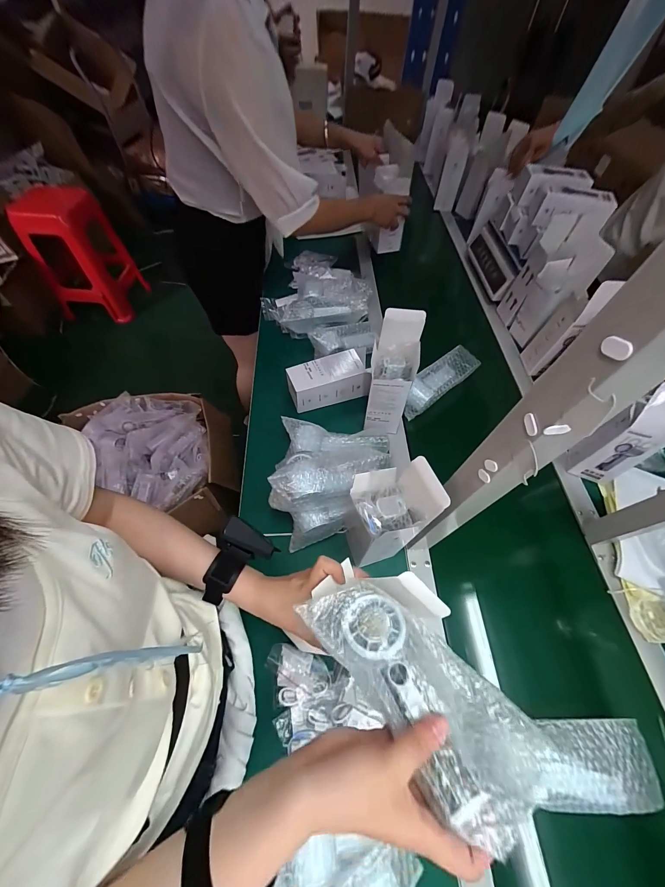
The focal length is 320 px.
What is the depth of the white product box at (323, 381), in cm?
70.5
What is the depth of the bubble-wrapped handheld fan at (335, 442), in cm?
61.5
